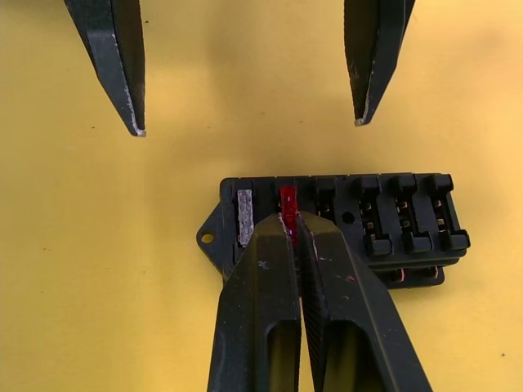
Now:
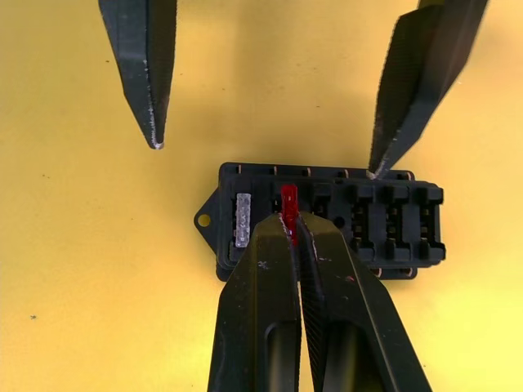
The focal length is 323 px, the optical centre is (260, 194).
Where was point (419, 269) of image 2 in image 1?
[446, 268]
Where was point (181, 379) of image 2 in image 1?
out of view
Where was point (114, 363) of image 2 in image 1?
out of view
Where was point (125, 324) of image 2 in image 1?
out of view
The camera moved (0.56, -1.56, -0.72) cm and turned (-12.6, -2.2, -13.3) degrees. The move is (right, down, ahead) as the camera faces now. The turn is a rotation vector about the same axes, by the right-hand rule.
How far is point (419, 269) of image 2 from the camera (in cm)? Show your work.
Match in image 1: (446, 268)
Lens distortion: small
Without the rotation = (446, 268) rotated by (12.6, 2.2, 13.3) degrees = (441, 238)
Disparity in y = 238 − 269 = -31 px
Pixels from centre = 238 − 194 = 44 px
Depth = (focal length × move down − pixels from centre × move ahead) / disparity = (323 × (-1.56) − 44 × (-0.72)) / (-31) = (-503.88 − (-31.68)) / (-31) = -472.2 / (-31) = 15.2 cm
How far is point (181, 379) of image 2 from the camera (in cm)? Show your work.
Match in image 1: out of view, so can't triangulate
Depth by eye ≈ 12.9 cm
